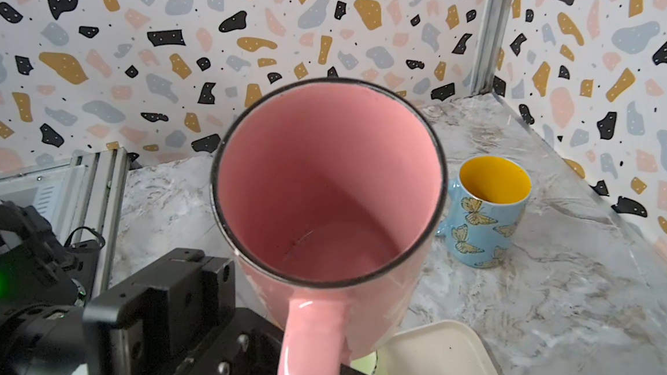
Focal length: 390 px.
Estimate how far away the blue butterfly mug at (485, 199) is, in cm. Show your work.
Physical span: about 13.5 cm
Endpoints: (462, 262), (501, 157)
Span in the image = sqrt((501 - 462)^2 + (262 - 157)^2) = 112 px
Depth = focal length * physical span / span in the image = 390 * 13.5 / 112 = 47.0 cm
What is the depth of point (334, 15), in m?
0.681
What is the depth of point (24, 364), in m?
0.152
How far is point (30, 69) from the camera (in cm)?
59.7
